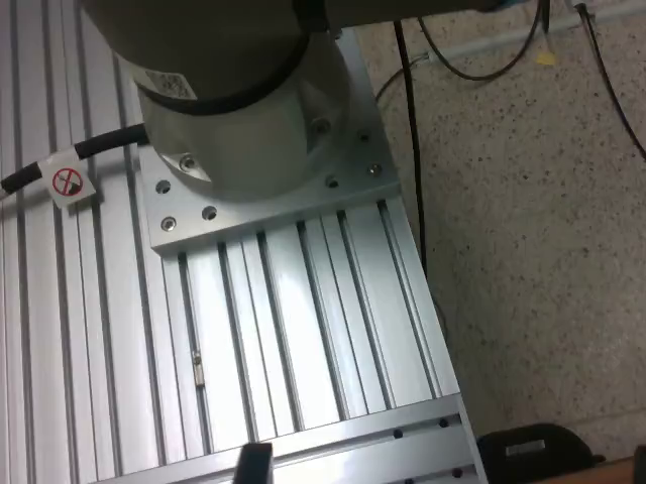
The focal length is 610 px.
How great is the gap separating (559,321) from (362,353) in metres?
0.820

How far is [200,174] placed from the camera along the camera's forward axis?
405 millimetres

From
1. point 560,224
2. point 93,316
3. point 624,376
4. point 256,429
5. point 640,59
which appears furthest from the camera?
point 640,59

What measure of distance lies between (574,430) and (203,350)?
0.848 metres

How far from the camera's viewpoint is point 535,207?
1.188 meters

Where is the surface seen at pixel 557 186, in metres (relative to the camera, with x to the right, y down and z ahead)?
(0.453, -0.112, 1.196)

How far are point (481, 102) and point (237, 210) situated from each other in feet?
3.217

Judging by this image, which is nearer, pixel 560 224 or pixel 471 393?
pixel 471 393

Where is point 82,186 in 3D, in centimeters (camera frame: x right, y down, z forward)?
(-17.3, -4.2, 44.8)

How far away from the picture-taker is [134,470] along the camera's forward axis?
391 millimetres

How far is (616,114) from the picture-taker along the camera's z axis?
4.037 ft

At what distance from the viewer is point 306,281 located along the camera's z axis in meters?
0.418

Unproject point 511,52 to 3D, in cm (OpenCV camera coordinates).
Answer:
(39.8, -40.2, 130.8)

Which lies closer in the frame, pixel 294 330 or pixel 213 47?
pixel 213 47

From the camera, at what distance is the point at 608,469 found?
412mm

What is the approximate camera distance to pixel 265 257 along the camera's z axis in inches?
17.12

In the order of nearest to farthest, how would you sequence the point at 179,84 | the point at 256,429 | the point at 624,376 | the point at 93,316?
the point at 179,84
the point at 256,429
the point at 93,316
the point at 624,376

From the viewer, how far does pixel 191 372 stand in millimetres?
407

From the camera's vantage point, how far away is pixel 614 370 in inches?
42.19

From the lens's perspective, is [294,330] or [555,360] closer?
[294,330]

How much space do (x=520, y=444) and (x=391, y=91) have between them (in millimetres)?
844

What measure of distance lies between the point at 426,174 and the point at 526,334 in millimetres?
366

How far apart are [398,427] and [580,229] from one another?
90.9 cm
